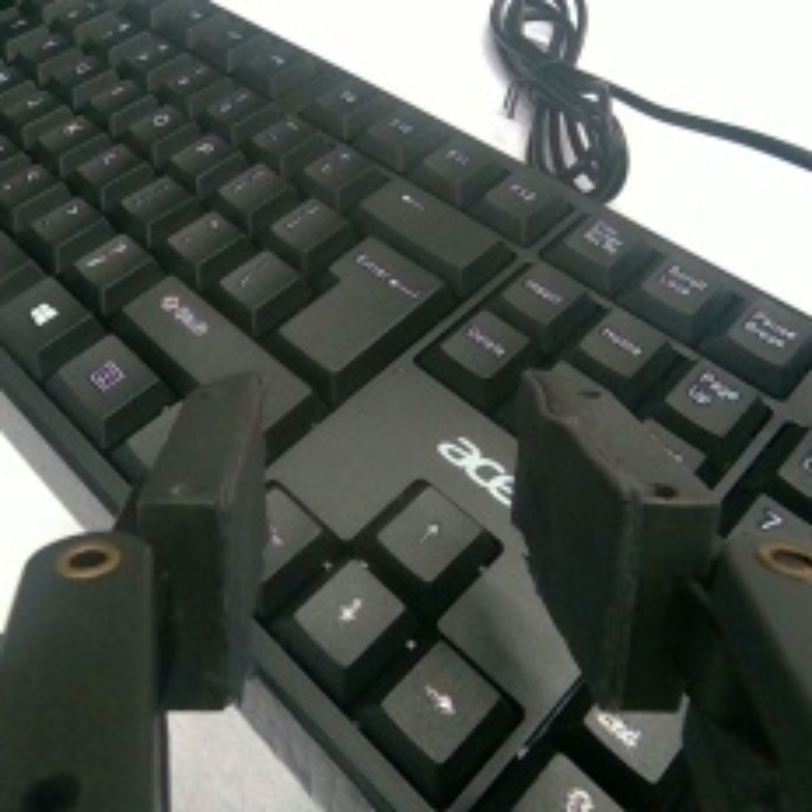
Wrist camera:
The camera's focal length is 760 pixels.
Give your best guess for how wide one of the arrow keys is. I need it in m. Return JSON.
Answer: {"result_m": 0.017}
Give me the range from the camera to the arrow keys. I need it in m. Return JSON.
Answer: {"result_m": 0.122}
